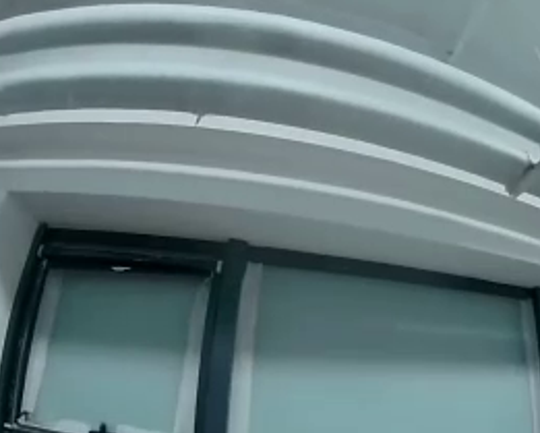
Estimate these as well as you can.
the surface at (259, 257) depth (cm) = 139
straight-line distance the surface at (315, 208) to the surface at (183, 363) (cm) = 81
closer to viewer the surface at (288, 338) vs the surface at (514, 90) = surface at (288, 338)
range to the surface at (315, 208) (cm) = 118
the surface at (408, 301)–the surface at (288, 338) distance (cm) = 61
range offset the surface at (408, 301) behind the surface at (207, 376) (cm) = 27
